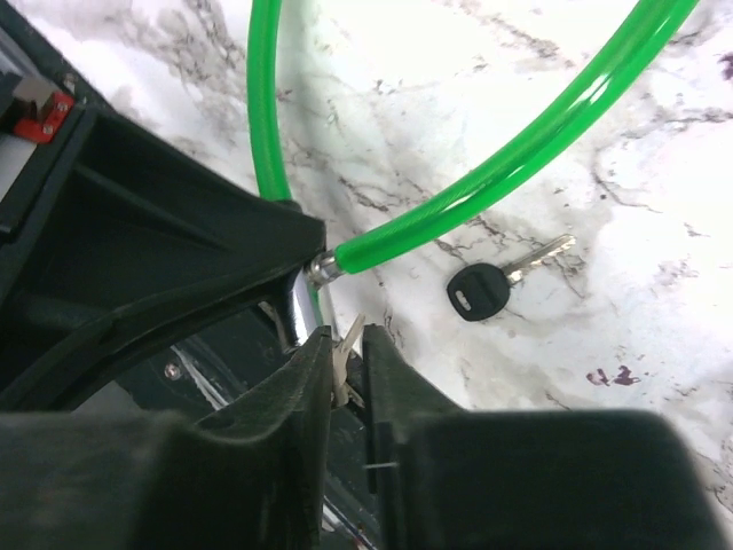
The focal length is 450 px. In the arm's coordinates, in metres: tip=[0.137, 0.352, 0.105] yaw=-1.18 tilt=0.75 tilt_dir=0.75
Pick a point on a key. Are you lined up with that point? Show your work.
Key: at (479, 287)
Where the gripper would land if lowered vertically: (415, 286)
Error right in the image: about 0.033 m
Error up in the image: about 0.002 m
Image right, in the arm's axes = (cos(yaw), sin(yaw)) = (cos(-1.18), sin(-1.18)) = (0.381, -0.925)
Image up, in the arm's axes = (-sin(yaw), cos(yaw)) = (0.925, 0.381)
Move = error right * image right + error up * image up = 0.033 * (0.381, -0.925) + 0.002 * (0.925, 0.381) = (0.014, -0.030) m
New position = tip + move = (0.137, 0.352) + (0.014, -0.030) = (0.151, 0.322) m
Length of the move = sqrt(0.014^2 + (-0.030)^2) = 0.033 m
Lined up (within 0.02 m)? 0.033 >= 0.02, so no
